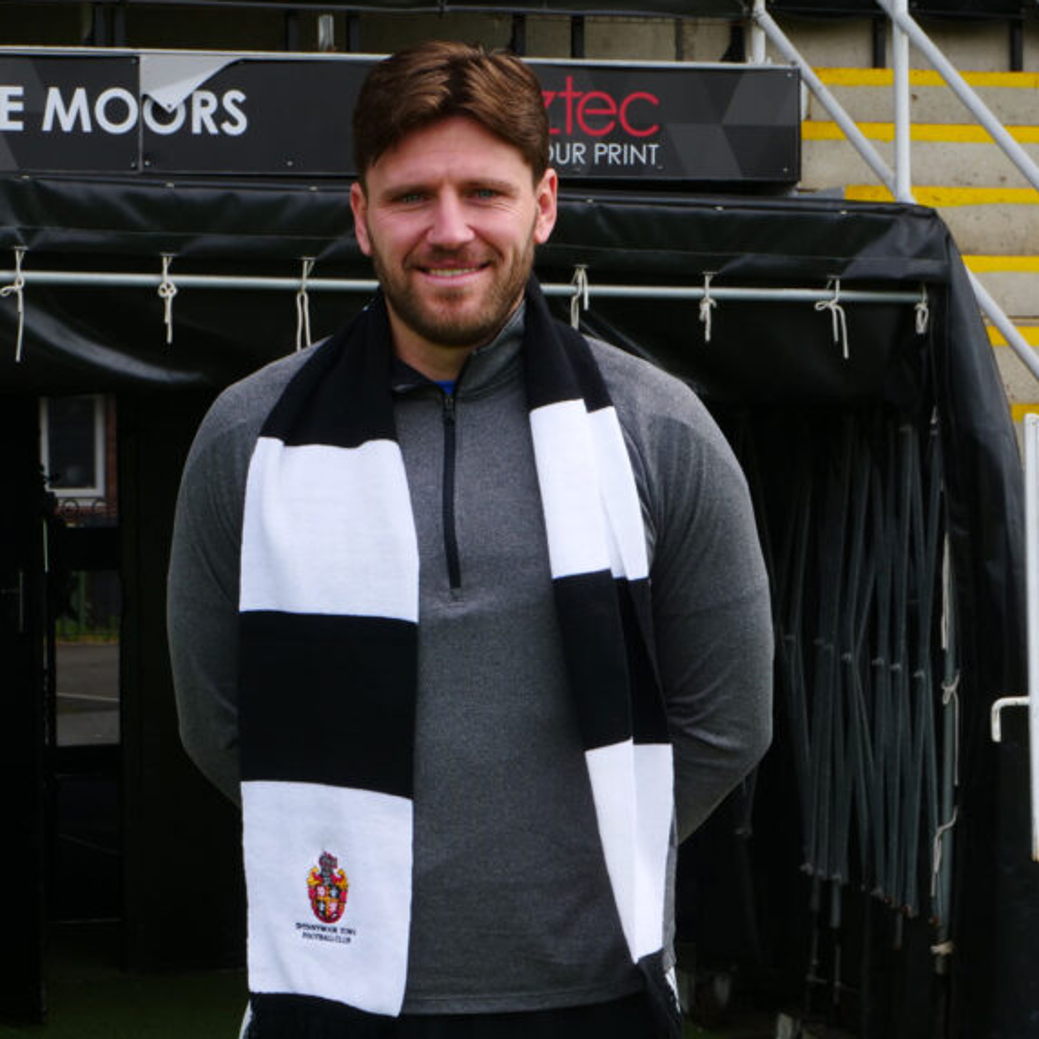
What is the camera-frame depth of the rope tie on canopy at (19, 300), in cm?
477.3
